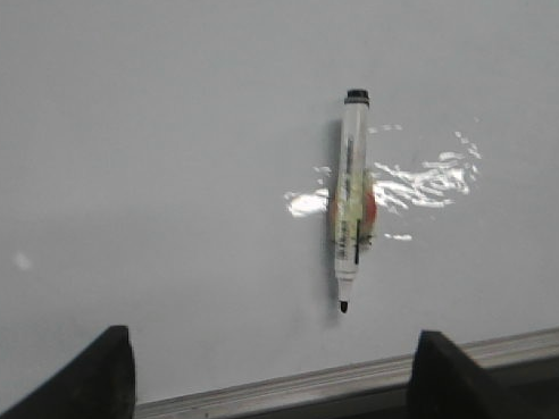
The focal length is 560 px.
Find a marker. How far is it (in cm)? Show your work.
Location: (353, 145)
Endpoints: (345, 311), (354, 90)
Apparent span = √((354 - 345)² + (311 - 90)²) = 221 px
True span ≈ 13.3 cm
Distance from the camera = focal length × true span / apparent span = 560 × 13.3 / 221 = 33.7 cm
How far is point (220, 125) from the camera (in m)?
0.354
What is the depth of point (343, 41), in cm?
35.8
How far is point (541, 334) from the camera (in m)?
0.361
